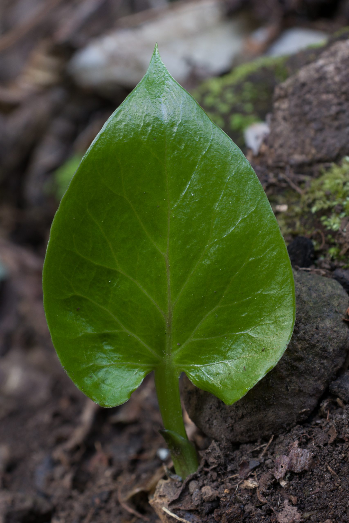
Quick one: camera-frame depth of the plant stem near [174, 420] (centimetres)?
13.9 centimetres.
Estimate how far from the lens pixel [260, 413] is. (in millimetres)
137 millimetres.
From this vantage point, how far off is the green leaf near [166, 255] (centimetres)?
13.0 centimetres.
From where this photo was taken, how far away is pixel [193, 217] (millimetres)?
128 millimetres.
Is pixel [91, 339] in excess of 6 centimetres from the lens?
Yes.
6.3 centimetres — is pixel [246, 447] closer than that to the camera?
No.
